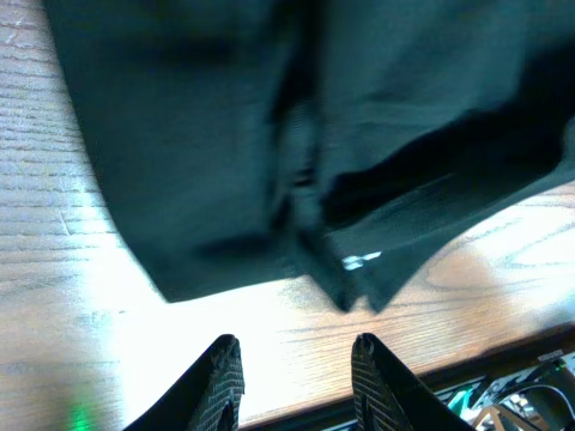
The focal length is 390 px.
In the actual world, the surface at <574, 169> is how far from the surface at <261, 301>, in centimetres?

23.5

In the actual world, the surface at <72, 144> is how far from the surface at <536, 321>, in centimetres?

49.2

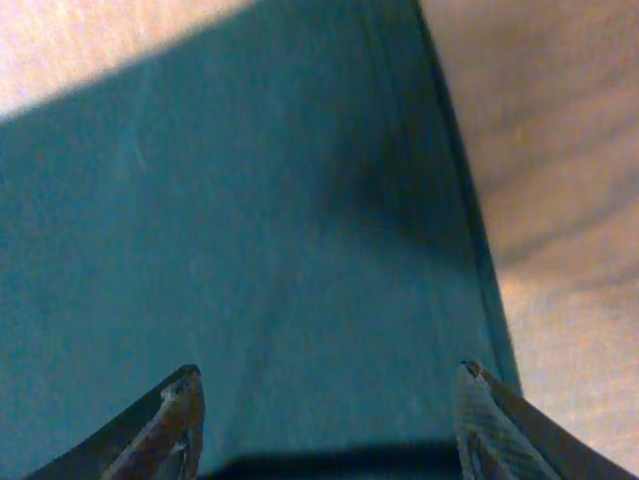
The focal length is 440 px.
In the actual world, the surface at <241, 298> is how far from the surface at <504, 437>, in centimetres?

12.6

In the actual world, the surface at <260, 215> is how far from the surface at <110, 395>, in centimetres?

10.7

